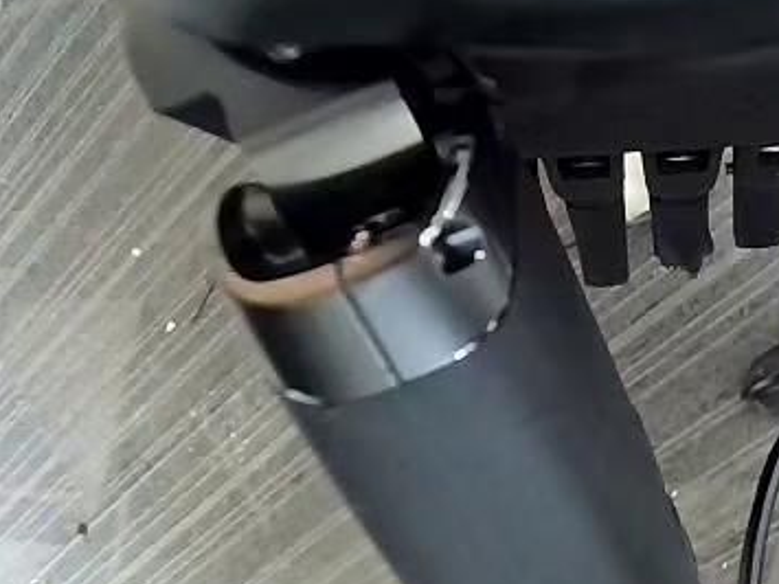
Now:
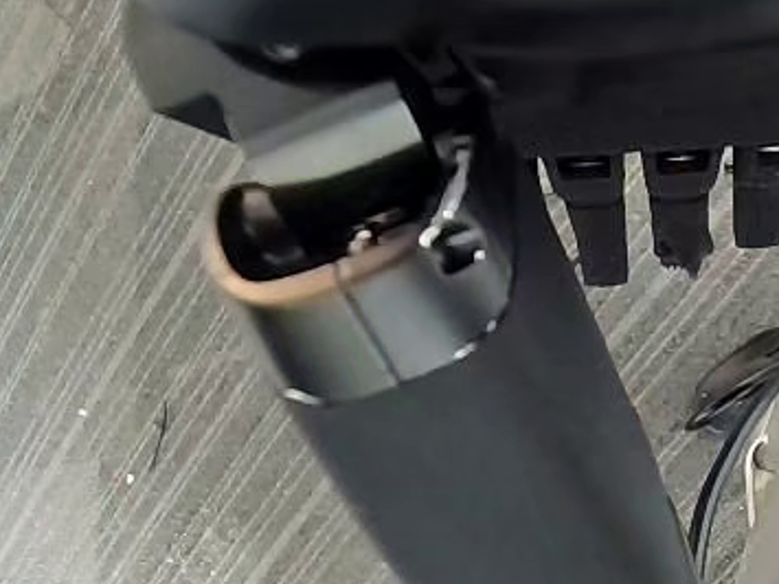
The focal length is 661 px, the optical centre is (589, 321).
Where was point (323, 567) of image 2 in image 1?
hidden
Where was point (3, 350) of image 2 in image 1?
[69, 173]
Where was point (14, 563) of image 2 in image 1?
[39, 383]
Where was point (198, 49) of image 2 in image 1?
on the gripper
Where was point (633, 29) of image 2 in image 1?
on the gripper
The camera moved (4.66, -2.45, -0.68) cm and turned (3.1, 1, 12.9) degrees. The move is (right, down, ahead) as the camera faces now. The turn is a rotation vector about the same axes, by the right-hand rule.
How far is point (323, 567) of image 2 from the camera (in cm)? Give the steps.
Same point in image 1: hidden, so can't triangulate
Estimated depth ≈ 71.7 cm
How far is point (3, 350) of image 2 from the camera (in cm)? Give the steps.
Same point in image 1: (69, 173)
Lens distortion: small
Without the rotation = (69, 173) rotated by (-3.1, -1, -12.9) degrees = (37, 330)
Shift in x = 37 − 3 = 34 px
Pixels from centre = 37 − 589 = -552 px
Depth = (focal length × move right − pixels from centre × move ahead) ÷ shift = (661 × 4.66 − (-552) × (-0.68)) ÷ 34 = (3080.26 − 375.36) ÷ 34 = 2704.9 ÷ 34 = 79.6 cm
